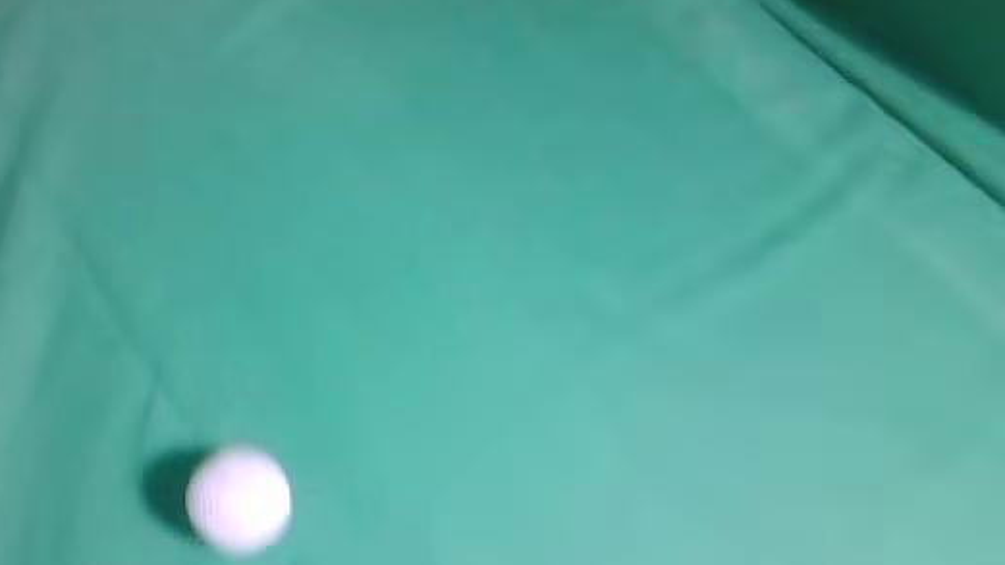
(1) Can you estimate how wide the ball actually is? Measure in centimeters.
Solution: Approx. 4.3 centimetres
